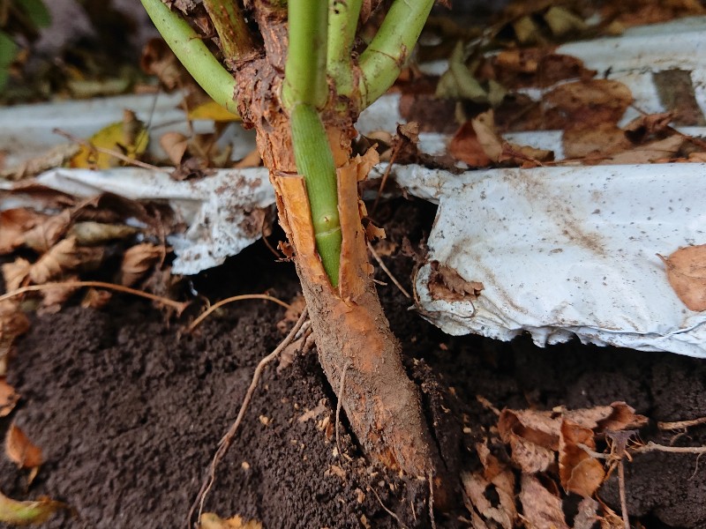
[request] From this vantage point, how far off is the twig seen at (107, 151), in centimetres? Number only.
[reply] 41.0
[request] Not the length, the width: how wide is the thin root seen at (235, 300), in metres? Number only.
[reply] 0.002
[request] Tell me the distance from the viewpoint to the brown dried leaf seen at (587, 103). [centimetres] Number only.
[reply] 37.0
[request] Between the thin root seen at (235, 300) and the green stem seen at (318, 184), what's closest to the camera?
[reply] green stem
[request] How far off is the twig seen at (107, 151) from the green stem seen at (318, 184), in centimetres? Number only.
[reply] 21.3
